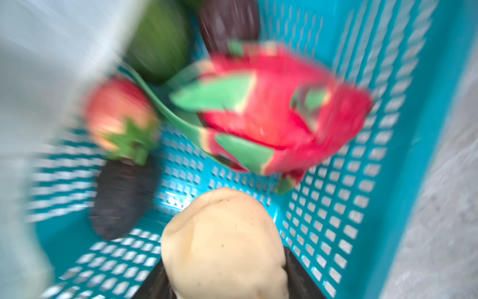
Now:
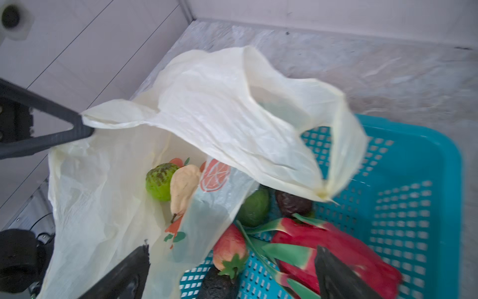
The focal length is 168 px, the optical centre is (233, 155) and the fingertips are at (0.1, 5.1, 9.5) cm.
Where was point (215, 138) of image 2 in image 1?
out of view
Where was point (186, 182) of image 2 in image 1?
out of view
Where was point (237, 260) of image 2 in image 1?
[134, 131]
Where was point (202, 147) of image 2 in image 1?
out of view
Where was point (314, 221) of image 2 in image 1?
[259, 43]
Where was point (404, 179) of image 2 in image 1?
out of view
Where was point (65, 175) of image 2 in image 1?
out of view
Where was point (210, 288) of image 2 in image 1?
[106, 182]
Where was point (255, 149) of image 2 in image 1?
out of view
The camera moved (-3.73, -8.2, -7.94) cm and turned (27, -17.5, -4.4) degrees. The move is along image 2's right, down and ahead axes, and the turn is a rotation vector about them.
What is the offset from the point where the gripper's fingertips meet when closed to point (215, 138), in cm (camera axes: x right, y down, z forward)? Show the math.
In image 1: out of view, so can't triangulate
Estimated depth ~ 13.8 cm
Right of the camera = (x - centre x) * depth / focal length = (215 - 233) * 13.8 / 168 = -1.5 cm
Down from the camera = (y - centre y) * depth / focal length = (138 - 155) * 13.8 / 168 = -1.4 cm
Offset = (right, down, depth) - fingertips = (-1.5, -1.4, 13.8) - (0.1, 5.1, 9.5) = (-1.6, -6.5, 4.3) cm
Is that point where the fingertips would close? no
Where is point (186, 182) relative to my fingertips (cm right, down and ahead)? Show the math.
In image 1: out of view, so can't triangulate
Estimated depth ~ 28.4 cm
Right of the camera ~ -7.9 cm
Down from the camera ~ 4.2 cm
Offset = (right, down, depth) - fingertips = (-7.9, 4.2, 28.4) - (0.1, 5.1, 9.5) = (-8.0, -0.9, 18.9) cm
Is that point where the fingertips would close? no
